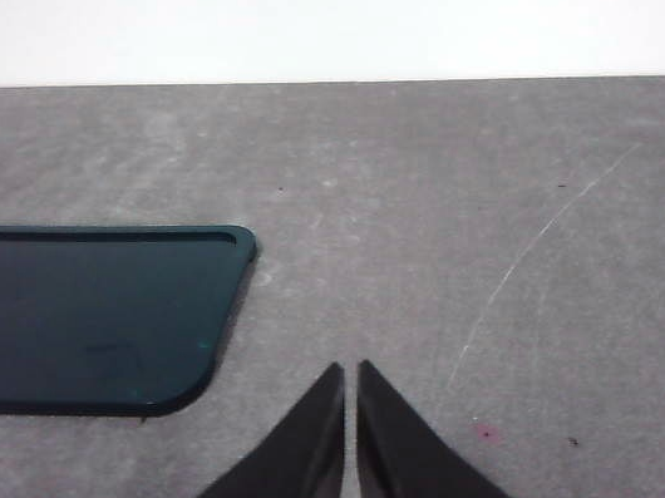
Depth to the spot at (260, 395), please. (Unit: millimetres) Roughly is fine. Digits only.
278
Compare the depth of the spot at (73, 62) and the spot at (398, 320). Which is farther?
spot at (73, 62)
Which is farther from the spot the photo was taken from, the spot at (62, 168) or the spot at (84, 317)?
spot at (62, 168)
Which is nearest the camera out of the spot at (414, 256) and the spot at (443, 185)?
spot at (414, 256)
Find the real distance, not the image one, between the spot at (62, 168) and the spot at (443, 185). (Unit: millimetres) Roughly is fine. Digits only.
340
